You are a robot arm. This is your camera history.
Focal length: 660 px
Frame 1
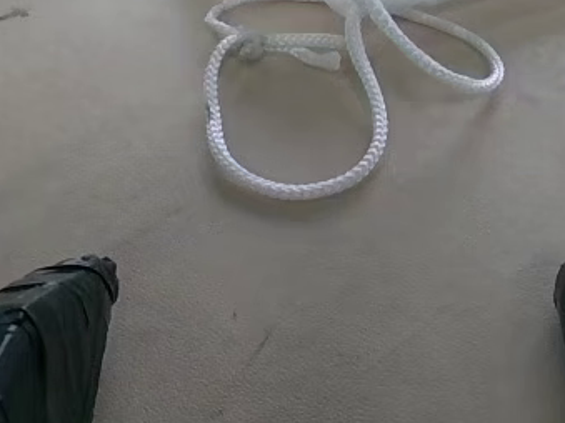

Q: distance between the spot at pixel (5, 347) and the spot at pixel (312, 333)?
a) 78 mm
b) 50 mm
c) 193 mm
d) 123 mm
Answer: b
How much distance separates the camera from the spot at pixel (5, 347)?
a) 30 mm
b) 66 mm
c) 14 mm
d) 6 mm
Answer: b
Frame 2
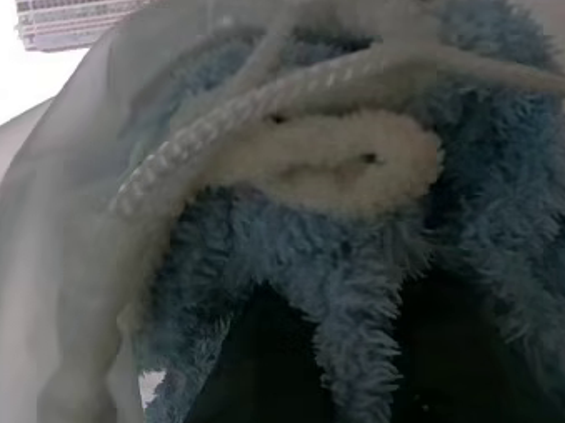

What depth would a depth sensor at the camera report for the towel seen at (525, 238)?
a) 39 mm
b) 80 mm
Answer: b
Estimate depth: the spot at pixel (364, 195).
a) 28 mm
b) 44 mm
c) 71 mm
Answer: c
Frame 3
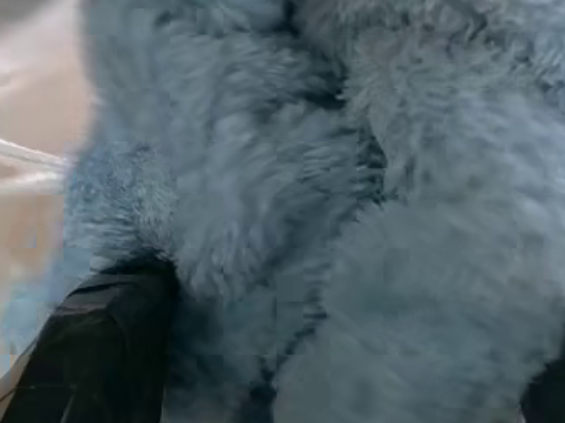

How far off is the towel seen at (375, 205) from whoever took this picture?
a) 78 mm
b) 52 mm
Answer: a
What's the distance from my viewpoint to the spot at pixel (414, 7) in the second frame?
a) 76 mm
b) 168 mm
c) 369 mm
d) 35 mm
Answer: a
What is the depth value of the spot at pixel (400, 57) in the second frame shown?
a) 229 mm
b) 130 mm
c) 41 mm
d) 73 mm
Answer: d
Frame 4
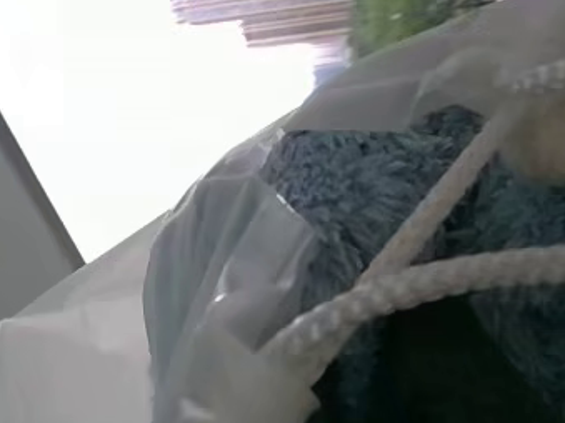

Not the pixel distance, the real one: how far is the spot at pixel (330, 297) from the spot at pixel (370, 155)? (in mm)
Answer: 20 mm
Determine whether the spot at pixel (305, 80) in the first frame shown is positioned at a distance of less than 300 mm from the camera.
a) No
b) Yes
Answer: b
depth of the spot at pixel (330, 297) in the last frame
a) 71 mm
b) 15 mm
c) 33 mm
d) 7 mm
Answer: a
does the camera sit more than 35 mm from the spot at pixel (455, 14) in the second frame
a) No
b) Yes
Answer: b
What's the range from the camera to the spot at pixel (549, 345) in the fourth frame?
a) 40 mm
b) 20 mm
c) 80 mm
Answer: c
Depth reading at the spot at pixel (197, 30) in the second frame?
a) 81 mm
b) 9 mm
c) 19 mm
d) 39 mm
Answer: a
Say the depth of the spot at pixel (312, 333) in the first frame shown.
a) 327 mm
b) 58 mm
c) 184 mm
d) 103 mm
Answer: d
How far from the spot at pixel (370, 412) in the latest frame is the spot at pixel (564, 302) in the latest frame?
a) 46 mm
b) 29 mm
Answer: b
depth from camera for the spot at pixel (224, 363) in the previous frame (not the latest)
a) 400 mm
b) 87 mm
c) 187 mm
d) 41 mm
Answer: b
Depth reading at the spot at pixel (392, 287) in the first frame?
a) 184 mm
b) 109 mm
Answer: b
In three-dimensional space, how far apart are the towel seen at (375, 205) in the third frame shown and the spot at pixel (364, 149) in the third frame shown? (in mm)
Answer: 7 mm
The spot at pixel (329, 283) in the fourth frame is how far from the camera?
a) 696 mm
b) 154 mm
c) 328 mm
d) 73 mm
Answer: d
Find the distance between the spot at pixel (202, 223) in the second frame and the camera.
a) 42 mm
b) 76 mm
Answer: b
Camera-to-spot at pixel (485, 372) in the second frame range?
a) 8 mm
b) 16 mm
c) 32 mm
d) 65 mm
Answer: d
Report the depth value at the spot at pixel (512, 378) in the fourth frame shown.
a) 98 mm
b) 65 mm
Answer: b
